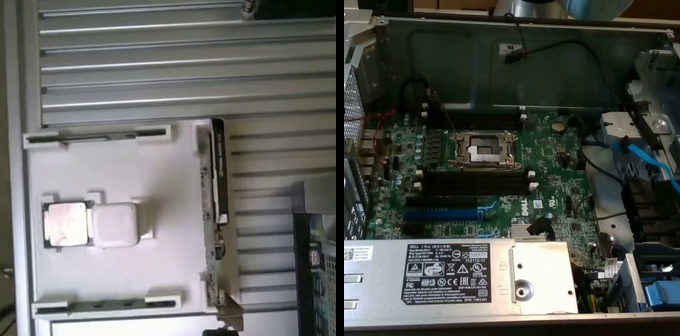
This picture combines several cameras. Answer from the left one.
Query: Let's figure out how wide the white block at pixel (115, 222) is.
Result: A grasp on the white block at pixel (115, 222) requires a jaw opening of about 29 mm.
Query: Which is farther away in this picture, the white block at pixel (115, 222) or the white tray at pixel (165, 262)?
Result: Depth comparison of the white block at pixel (115, 222) and the white tray at pixel (165, 262): the farther is the white tray.
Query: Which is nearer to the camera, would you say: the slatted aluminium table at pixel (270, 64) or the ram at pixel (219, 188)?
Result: Of the slatted aluminium table at pixel (270, 64) and the ram at pixel (219, 188), the one in front from the camera's view is the ram.
